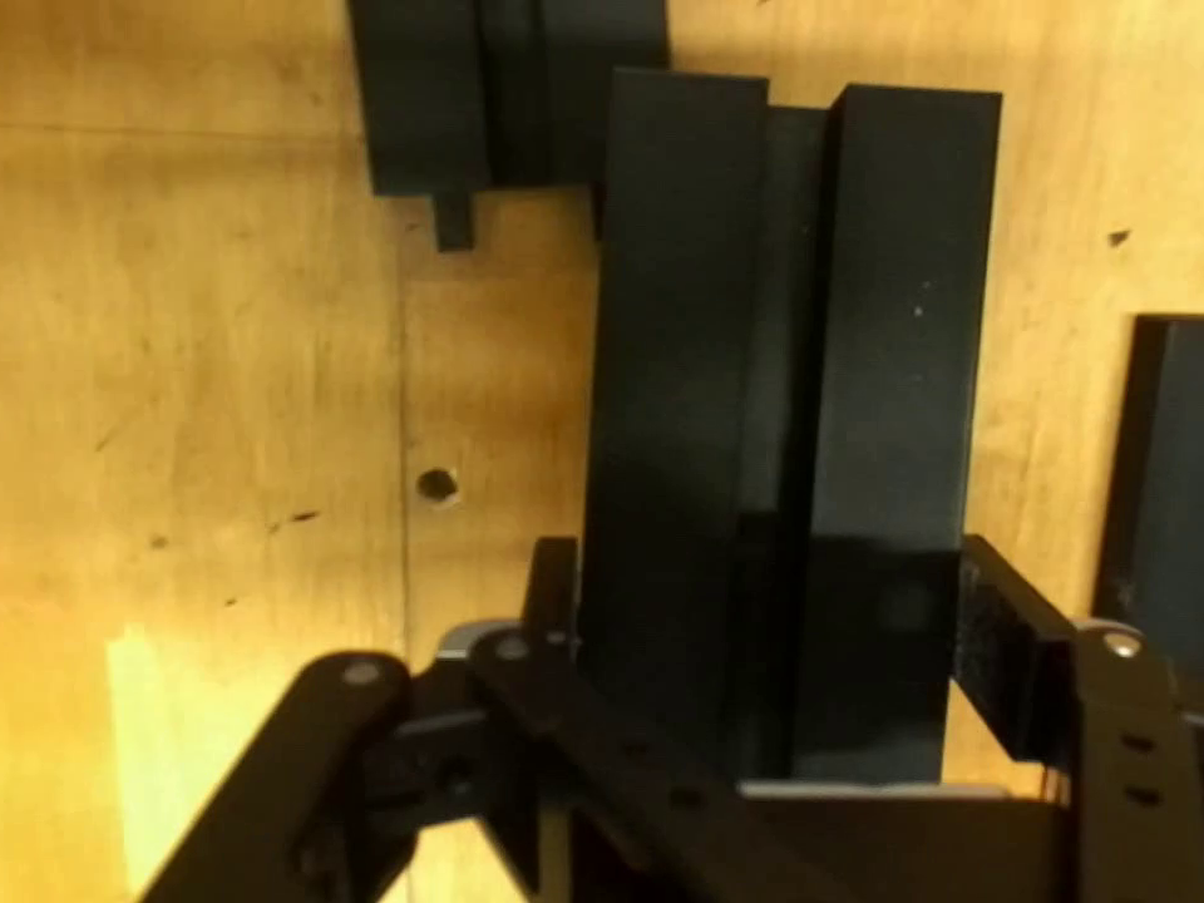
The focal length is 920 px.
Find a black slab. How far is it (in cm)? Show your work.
Location: (898, 315)
Edge pixels: (593, 417), (967, 441)
Size in pixels = sqrt((967 - 593)^2 + (441 - 417)^2) = 375 px
Actual size: about 6.2 cm
Distance = focal length * actual size / size in pixels = 920 * 6.2 / 375 = 15.2 cm
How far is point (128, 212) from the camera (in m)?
0.208
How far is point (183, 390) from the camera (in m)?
0.218
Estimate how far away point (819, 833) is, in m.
0.077
